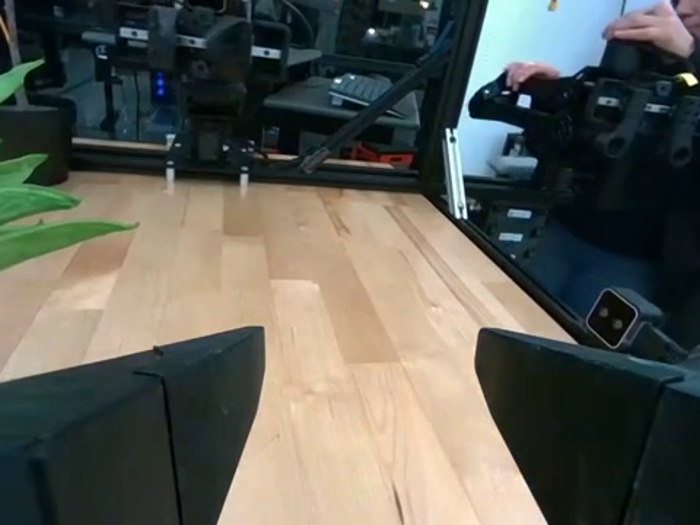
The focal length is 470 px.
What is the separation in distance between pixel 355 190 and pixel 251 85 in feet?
1.280

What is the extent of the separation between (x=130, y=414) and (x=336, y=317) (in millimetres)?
424

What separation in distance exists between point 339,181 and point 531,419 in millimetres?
855

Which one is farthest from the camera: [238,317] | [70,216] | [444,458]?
[70,216]

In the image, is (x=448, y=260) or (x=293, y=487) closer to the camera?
(x=293, y=487)

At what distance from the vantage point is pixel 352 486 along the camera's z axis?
0.289 meters

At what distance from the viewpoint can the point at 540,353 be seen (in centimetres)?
8.4

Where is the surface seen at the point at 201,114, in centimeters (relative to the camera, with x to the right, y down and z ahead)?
(-21.7, -21.6, 68.1)

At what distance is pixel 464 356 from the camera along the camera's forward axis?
442 millimetres

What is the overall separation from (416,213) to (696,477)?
2.605ft

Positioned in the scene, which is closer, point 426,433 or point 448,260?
point 426,433

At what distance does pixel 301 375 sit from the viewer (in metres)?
0.379

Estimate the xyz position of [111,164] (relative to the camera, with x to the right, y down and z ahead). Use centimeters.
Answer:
(-40.8, -16.8, 78.9)

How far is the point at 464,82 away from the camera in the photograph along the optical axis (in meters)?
0.839

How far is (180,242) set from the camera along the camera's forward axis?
0.573m

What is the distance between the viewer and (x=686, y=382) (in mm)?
60

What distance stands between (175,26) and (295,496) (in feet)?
1.519

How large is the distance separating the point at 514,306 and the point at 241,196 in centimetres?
46.6

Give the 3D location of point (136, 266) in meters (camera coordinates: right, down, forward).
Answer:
(-0.232, 0.004, 0.500)

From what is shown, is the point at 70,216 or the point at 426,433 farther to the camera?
the point at 70,216

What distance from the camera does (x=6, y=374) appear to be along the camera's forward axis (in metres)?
0.324

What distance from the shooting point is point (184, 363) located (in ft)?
0.210

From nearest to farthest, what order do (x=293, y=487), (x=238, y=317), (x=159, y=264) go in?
(x=293, y=487)
(x=238, y=317)
(x=159, y=264)
